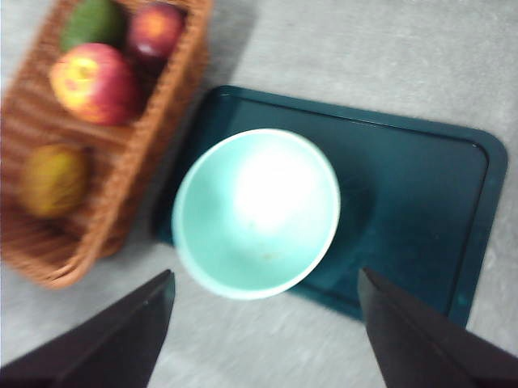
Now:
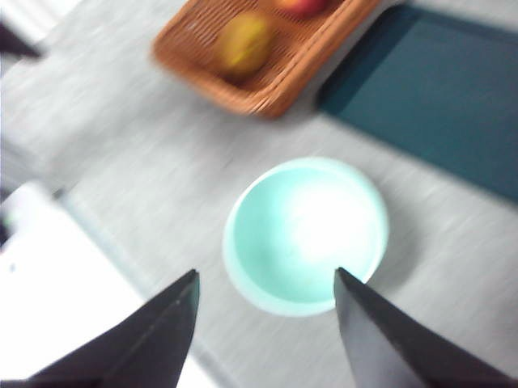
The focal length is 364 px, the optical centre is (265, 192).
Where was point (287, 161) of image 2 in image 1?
hidden
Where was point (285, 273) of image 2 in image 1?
out of view
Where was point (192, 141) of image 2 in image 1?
[33, 298]
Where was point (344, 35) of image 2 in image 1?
[161, 147]
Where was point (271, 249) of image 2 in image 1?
out of view
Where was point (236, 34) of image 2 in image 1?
[37, 179]
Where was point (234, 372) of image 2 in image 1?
out of view
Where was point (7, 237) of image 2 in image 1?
out of view
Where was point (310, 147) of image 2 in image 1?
hidden
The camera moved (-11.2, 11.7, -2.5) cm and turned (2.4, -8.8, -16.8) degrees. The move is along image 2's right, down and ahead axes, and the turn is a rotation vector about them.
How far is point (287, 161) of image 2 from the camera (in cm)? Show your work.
In image 1: hidden, so can't triangulate
Depth: about 36.6 cm
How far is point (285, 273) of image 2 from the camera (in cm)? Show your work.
In image 1: out of view, so can't triangulate
Depth: about 31.2 cm
